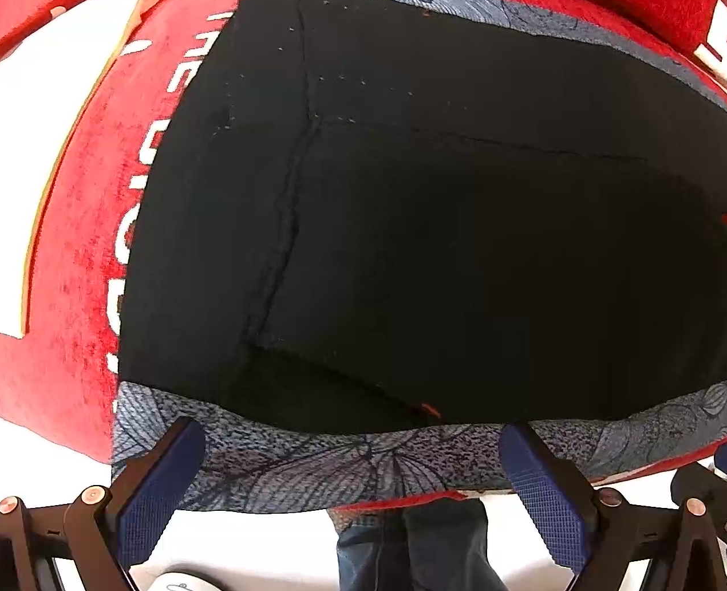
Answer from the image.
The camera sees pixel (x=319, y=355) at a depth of 14 cm.
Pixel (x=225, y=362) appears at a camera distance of 13 cm.
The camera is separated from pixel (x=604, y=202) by 17 cm.
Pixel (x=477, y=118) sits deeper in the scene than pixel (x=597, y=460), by 5 cm.
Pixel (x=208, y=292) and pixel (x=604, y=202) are 22 cm apart.
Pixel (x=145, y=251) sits 14 cm from the camera.
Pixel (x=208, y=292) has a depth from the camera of 14 cm.
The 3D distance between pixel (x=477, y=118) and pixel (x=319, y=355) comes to 15 cm.
